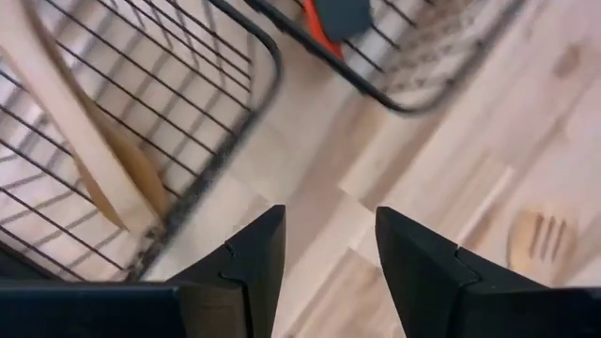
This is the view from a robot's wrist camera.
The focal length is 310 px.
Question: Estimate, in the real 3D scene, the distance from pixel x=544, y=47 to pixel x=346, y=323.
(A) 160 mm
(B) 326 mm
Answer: B

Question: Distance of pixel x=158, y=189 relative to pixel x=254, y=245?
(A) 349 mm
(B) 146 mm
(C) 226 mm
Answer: C

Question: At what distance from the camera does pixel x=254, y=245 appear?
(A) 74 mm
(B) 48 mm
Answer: A

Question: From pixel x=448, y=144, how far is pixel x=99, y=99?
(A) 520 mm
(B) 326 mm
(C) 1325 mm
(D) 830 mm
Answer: B

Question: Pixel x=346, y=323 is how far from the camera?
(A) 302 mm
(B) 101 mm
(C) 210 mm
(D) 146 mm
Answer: A

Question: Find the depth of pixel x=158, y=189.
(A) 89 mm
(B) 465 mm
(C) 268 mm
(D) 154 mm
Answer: C

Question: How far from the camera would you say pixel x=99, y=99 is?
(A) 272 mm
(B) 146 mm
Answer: A

